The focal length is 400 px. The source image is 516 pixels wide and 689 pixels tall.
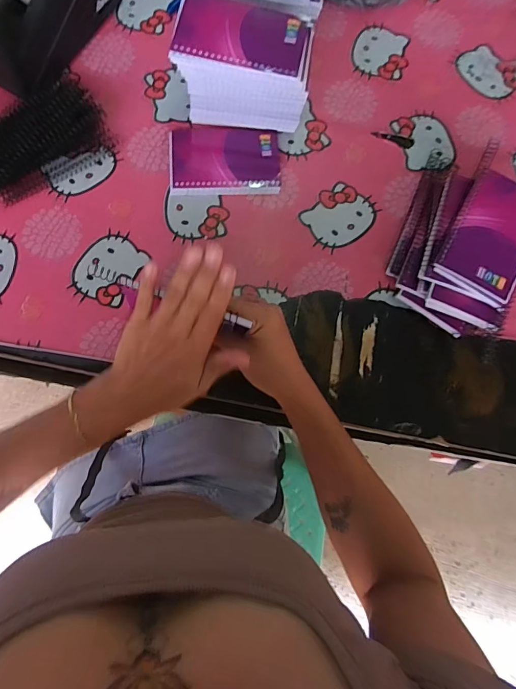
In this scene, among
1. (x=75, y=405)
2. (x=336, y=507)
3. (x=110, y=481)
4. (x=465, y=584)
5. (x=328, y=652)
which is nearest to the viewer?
(x=328, y=652)

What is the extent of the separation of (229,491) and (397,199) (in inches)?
17.63

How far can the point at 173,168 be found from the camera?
0.47 meters

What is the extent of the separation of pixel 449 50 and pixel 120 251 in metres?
0.52

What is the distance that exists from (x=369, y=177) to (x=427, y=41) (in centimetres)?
23.0

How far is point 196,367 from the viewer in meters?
0.36

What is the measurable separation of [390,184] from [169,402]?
377mm

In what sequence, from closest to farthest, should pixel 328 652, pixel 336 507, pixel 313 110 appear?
pixel 328 652 → pixel 336 507 → pixel 313 110

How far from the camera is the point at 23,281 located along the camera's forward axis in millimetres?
427

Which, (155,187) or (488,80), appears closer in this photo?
(155,187)

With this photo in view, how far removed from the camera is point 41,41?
0.43m

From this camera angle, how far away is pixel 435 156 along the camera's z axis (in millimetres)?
517

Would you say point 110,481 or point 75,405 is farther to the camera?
point 110,481

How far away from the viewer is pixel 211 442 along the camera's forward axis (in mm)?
602

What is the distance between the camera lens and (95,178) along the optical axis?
460 mm

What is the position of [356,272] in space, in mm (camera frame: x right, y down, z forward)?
(112, -86, 479)

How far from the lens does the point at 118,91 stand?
482 millimetres

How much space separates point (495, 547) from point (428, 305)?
1.30 metres

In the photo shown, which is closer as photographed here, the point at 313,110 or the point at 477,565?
the point at 313,110

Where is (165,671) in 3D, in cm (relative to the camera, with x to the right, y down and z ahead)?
(-4.8, 16.3, 20.6)

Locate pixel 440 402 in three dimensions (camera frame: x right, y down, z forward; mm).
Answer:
(198, 62, 472)

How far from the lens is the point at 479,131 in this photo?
0.54 meters

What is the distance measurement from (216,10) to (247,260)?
258mm
